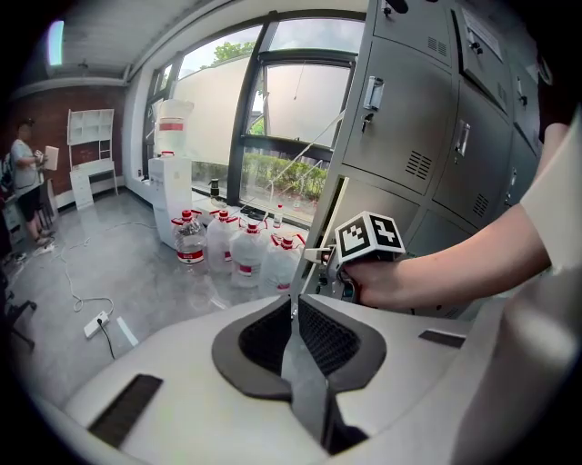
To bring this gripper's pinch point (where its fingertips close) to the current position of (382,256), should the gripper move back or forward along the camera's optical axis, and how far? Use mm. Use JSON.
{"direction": "forward", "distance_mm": 66}

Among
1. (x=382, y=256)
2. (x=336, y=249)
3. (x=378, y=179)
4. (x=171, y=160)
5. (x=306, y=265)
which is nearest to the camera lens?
(x=382, y=256)

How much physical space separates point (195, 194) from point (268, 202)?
924 millimetres

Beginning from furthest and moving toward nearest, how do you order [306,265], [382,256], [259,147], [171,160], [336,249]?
[259,147]
[171,160]
[306,265]
[336,249]
[382,256]

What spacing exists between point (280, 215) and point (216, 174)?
3.229 ft

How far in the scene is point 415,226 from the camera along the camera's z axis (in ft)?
1.092

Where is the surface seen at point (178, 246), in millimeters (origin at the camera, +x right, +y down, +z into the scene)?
(-814, 122, 817)

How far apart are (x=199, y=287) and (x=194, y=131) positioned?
1.785 meters

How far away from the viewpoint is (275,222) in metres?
1.094

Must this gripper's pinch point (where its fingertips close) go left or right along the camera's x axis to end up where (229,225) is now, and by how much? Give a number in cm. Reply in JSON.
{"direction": "left", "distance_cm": 43.8}

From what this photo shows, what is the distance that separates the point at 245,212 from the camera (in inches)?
51.56

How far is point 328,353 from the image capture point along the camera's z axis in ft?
0.212

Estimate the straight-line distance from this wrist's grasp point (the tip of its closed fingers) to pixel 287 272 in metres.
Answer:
0.686

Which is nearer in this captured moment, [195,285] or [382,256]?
[382,256]

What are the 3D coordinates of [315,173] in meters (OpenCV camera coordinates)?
(0.214, -0.531, 1.214)

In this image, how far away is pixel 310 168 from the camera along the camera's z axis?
1205 millimetres

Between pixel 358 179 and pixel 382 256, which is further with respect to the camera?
pixel 358 179

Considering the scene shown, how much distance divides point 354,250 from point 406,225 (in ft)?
0.979

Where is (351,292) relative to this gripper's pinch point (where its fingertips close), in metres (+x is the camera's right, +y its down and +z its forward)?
(0.090, 0.052, 0.095)

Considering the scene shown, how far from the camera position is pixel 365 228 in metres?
0.182

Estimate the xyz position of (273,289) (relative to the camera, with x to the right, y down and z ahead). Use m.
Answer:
(-0.123, 0.389, 0.845)

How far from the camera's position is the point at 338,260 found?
0.221 m

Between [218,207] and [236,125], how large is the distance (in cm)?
81.0

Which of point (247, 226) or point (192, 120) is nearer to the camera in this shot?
point (247, 226)

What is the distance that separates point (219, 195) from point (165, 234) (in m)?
0.699

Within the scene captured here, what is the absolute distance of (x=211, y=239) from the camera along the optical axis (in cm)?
91.6

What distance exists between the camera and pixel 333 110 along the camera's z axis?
94.0 cm
